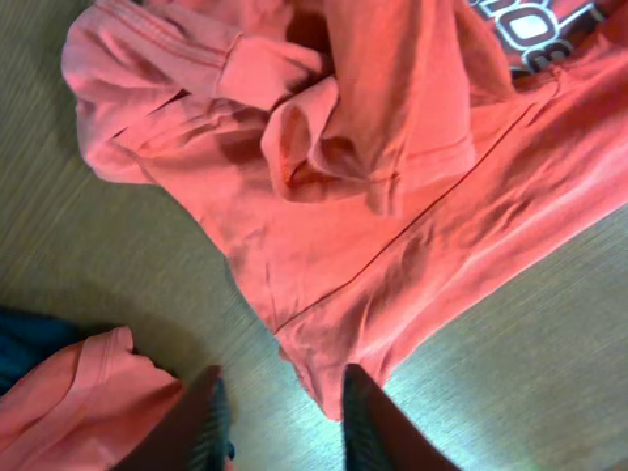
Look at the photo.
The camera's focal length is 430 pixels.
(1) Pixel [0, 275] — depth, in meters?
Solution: 0.305 m.
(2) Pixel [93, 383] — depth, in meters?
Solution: 0.293 m.
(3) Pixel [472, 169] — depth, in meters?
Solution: 0.242 m.
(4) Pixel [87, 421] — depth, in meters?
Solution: 0.300 m.
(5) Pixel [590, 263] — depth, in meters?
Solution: 0.274 m.
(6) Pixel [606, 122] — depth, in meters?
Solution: 0.216 m.
